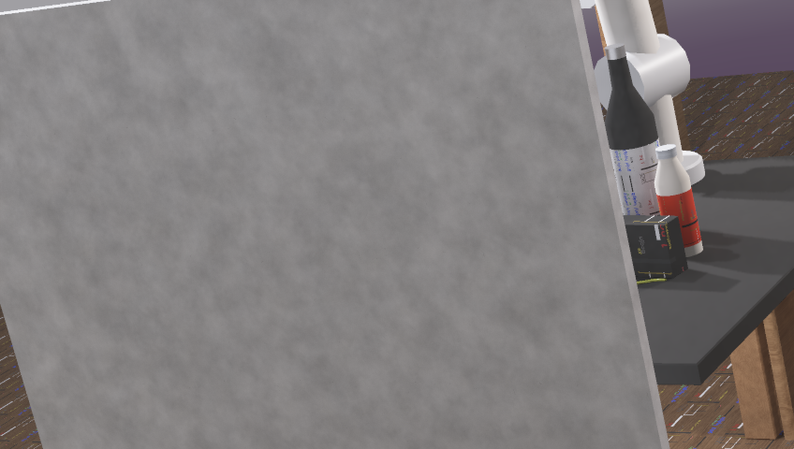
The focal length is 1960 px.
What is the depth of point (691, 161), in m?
3.224
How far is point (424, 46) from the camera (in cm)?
232.7
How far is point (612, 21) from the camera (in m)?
3.162
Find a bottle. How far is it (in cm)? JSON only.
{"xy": [677, 197], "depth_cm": 284.5}
